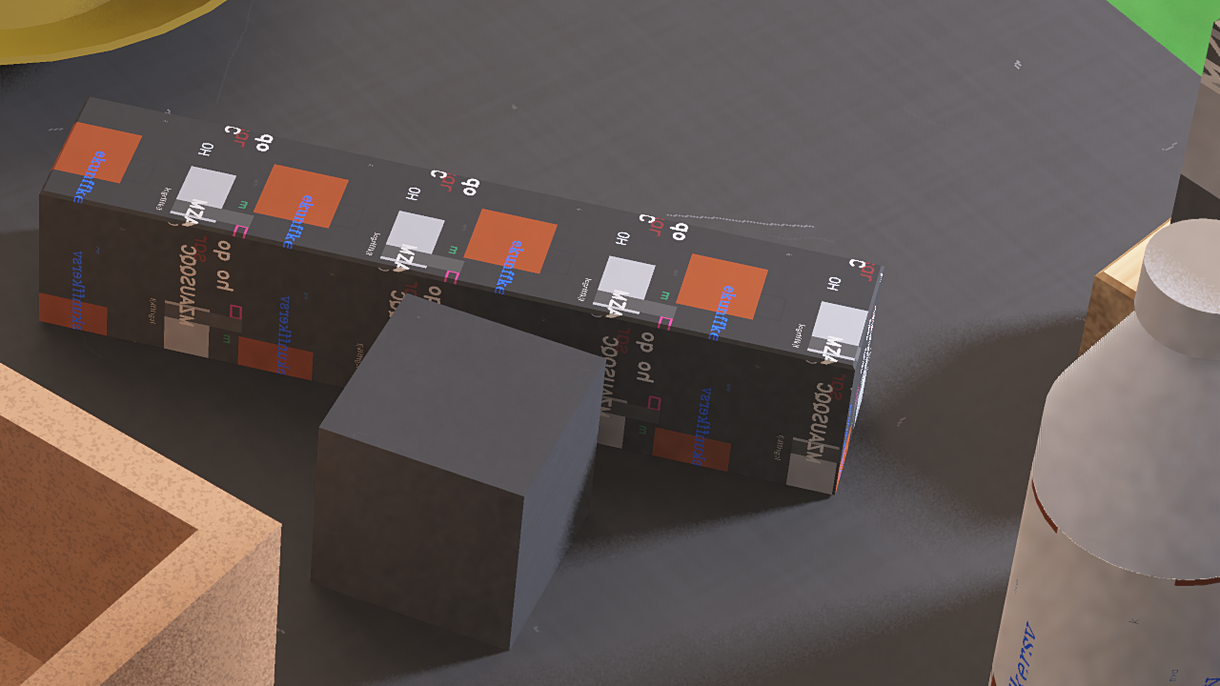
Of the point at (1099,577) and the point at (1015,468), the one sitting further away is the point at (1015,468).
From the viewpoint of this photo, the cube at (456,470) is 1081 mm away.
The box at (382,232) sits 1151 mm from the camera.
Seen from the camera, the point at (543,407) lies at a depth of 1099 mm.
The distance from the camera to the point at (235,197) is 1156 mm.
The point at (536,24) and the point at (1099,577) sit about 325 mm from each other.
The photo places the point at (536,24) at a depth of 1284 mm.
